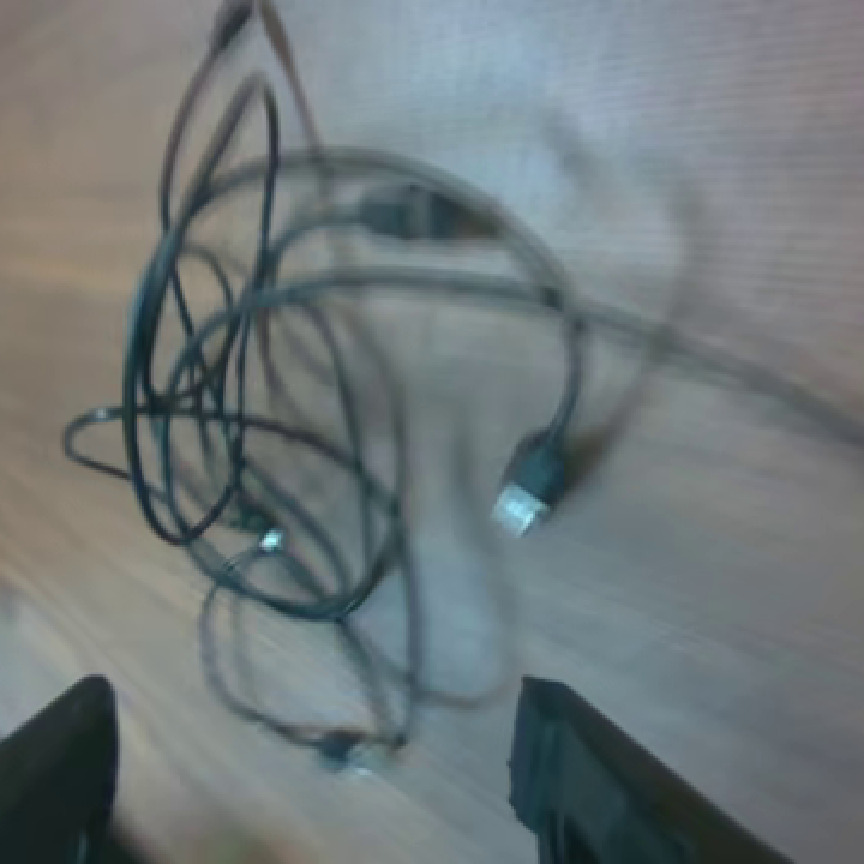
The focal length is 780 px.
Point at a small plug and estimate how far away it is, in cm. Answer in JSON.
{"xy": [538, 466], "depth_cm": 21.3}
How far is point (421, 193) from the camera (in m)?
0.232
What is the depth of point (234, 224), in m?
0.301
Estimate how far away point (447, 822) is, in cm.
27.2
